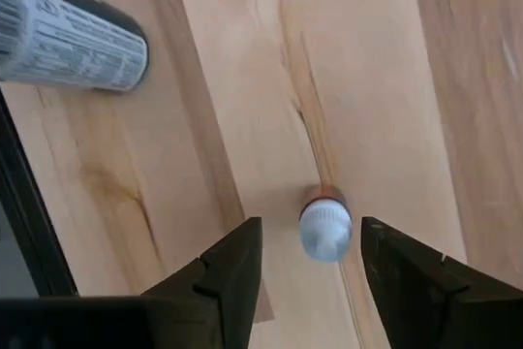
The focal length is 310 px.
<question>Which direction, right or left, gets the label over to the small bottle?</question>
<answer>Right</answer>
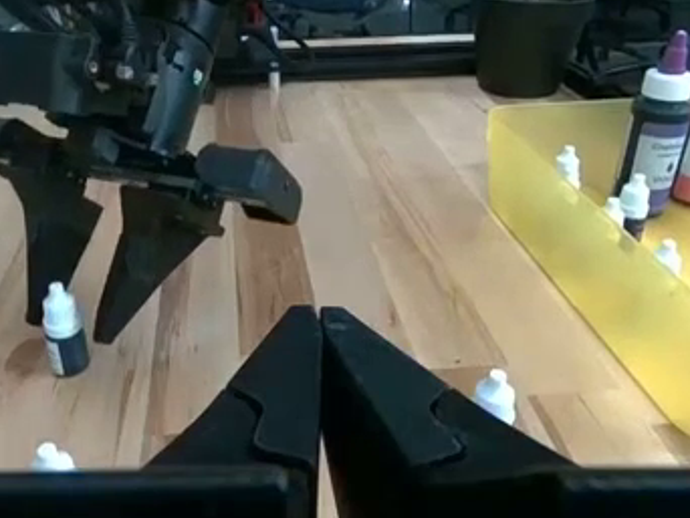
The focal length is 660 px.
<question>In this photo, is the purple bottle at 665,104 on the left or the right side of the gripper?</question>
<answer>Right</answer>
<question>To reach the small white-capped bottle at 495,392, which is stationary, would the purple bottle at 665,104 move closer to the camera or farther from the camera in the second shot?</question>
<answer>Closer</answer>
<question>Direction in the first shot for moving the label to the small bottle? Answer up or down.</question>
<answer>Down</answer>
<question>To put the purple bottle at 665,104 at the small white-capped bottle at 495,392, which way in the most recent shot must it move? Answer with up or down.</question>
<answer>Down</answer>
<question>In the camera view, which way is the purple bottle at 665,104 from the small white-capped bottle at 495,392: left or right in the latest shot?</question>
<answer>Right</answer>
